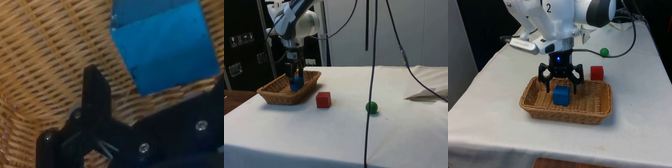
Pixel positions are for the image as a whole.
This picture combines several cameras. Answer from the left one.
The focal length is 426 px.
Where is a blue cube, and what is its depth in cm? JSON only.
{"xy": [165, 32], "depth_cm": 23.0}
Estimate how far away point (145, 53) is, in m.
0.238
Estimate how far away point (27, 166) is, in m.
0.331
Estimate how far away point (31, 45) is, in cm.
29.7
